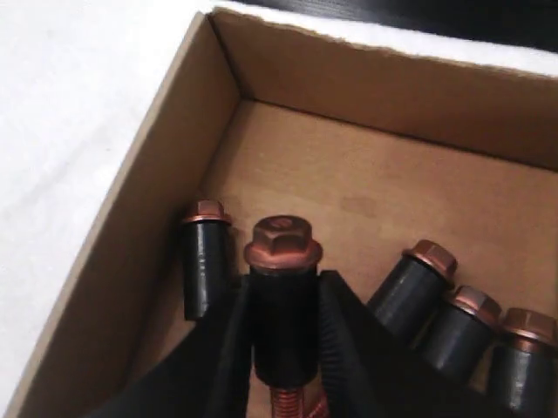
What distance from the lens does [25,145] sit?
0.22 meters

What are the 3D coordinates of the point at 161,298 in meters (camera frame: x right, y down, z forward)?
(-0.058, 0.052, 0.205)

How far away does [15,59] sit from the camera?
0.24 meters

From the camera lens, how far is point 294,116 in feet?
0.74

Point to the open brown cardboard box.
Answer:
(375,87)

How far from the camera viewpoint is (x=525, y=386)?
15.4cm

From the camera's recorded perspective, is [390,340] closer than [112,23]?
Yes

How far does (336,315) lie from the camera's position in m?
0.09

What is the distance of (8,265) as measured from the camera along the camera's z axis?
0.645 ft

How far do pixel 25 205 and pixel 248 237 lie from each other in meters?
0.11

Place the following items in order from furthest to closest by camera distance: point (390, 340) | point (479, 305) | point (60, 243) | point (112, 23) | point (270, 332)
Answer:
point (112, 23) > point (60, 243) > point (479, 305) > point (270, 332) > point (390, 340)

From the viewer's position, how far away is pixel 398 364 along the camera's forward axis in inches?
2.73

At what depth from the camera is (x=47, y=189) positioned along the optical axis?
20.9 centimetres

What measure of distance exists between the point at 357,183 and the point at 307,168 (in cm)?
2.6

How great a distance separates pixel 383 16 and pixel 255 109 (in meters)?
0.08

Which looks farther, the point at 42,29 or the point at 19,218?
the point at 42,29

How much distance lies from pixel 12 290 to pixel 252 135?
0.13 m

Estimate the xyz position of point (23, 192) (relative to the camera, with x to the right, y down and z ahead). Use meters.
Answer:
(-0.127, 0.001, 0.209)
